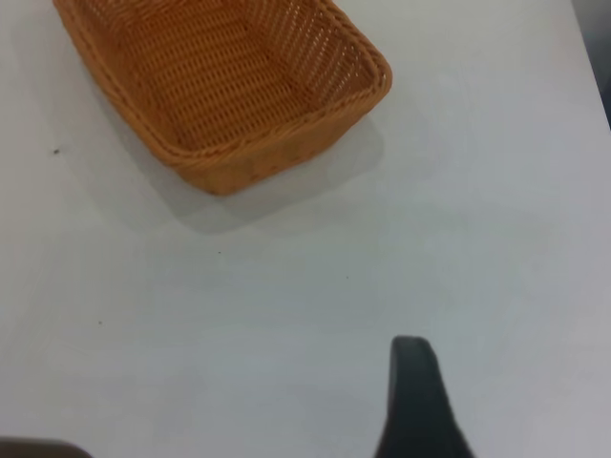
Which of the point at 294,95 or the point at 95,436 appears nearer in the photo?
the point at 95,436

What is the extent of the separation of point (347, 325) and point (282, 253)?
0.260 feet

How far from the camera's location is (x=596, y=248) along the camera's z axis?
0.48m

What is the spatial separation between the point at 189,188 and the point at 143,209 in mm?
42

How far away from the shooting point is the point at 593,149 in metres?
0.54

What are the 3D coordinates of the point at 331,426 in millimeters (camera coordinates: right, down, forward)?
(21, 133, 402)

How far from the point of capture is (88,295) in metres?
0.44

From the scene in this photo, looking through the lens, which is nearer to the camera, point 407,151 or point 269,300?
point 269,300

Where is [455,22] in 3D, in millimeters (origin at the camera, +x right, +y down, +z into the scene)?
(162, -221, 611)

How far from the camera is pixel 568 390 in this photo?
1.389 feet

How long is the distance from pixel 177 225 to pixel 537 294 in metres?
0.29

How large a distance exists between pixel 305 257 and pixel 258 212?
0.187 ft

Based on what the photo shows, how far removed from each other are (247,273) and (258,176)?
0.08 metres

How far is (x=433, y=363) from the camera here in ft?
1.40

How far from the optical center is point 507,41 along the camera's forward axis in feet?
1.97

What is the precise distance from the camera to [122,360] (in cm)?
41.7

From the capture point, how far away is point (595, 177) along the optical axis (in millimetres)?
521

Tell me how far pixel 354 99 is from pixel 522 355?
8.95 inches

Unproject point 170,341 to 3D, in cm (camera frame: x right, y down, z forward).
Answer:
(-9.5, 7.9, 42.6)

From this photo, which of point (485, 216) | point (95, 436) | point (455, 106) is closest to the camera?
point (95, 436)

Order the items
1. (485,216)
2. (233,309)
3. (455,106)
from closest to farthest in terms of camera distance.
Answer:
1. (233,309)
2. (485,216)
3. (455,106)

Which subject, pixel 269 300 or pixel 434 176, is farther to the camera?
pixel 434 176

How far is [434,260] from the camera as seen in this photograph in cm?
47.2
